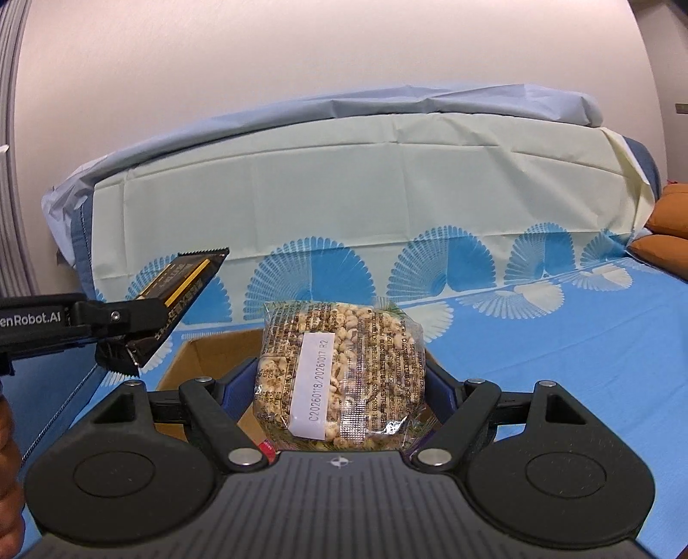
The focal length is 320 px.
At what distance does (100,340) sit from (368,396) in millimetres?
156

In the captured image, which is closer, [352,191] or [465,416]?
[465,416]

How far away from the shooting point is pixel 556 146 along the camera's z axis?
0.683 metres

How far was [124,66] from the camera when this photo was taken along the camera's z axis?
1.970 feet

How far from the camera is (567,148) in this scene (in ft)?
2.255

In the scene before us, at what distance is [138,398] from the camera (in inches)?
2.91

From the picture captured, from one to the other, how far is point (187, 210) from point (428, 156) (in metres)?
0.534

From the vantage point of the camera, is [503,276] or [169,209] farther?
[503,276]

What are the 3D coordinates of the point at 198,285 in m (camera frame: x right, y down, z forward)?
(-0.097, -0.002, 0.203)

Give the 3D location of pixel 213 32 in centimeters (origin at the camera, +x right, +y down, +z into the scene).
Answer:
(-35.4, -71.2, 62.2)

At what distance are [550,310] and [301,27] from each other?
931mm

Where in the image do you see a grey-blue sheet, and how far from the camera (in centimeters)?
[344,107], 63.4 centimeters

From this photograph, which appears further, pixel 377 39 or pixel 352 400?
pixel 377 39

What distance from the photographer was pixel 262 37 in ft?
2.128

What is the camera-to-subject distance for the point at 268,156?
0.617 m

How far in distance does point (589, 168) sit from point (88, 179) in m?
1.367

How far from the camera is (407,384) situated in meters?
0.111

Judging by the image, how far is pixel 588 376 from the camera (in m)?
0.357
